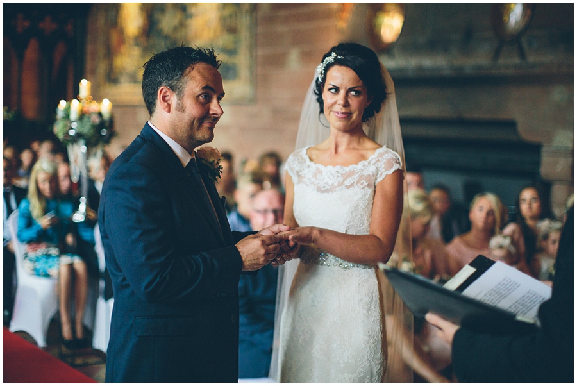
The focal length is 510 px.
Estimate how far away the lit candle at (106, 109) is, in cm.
408.2
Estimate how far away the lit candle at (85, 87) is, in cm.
401.6
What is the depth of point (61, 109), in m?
3.982
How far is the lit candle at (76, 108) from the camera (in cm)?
393.4
